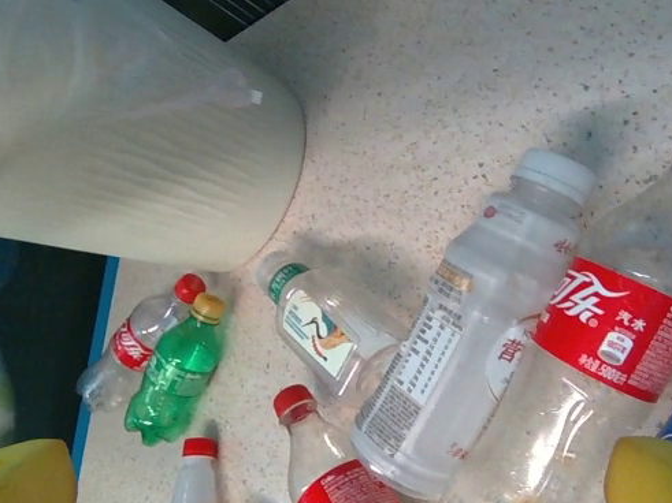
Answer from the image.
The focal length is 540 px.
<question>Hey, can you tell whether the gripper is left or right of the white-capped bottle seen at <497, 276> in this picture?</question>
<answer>left</answer>
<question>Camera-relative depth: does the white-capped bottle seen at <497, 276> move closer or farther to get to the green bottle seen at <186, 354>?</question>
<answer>farther</answer>
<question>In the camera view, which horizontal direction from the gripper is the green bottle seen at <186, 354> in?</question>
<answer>left</answer>
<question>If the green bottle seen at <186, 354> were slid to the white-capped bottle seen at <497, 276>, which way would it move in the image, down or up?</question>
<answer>up</answer>
